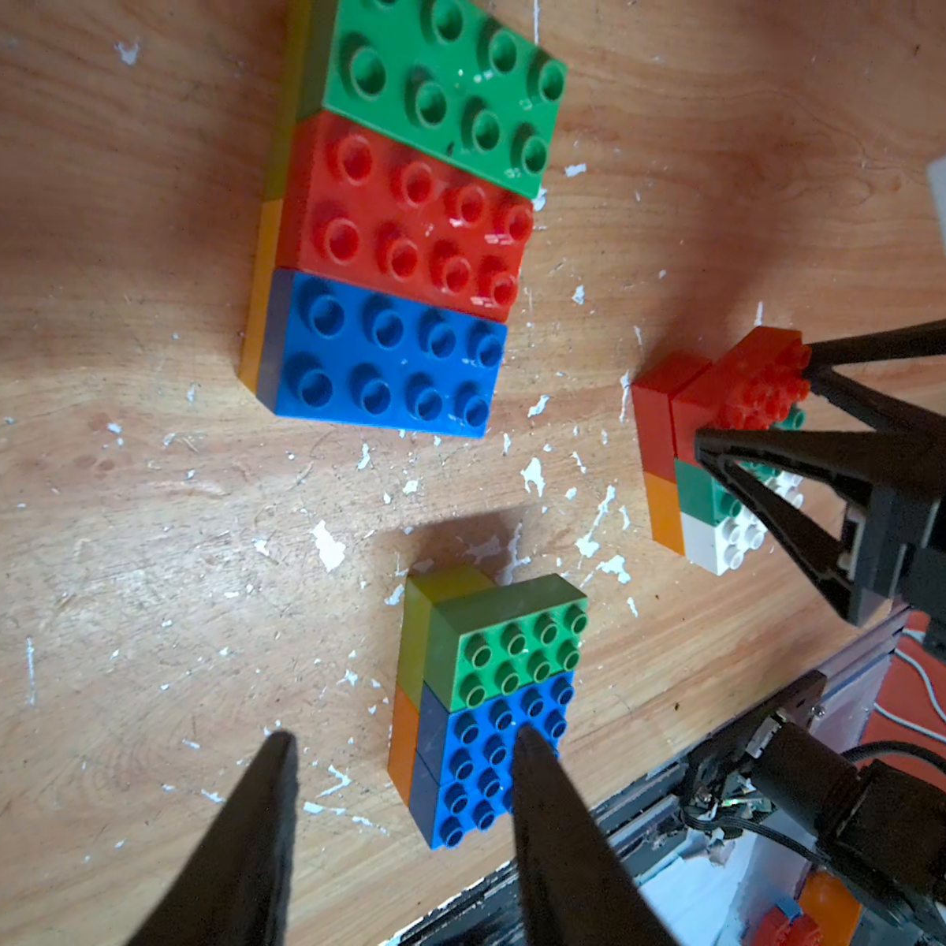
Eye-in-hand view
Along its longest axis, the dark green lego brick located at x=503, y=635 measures 6.7 cm.
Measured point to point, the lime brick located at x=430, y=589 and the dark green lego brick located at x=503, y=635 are 3.3 cm apart.
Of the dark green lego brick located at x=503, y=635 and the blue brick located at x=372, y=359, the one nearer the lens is the blue brick.
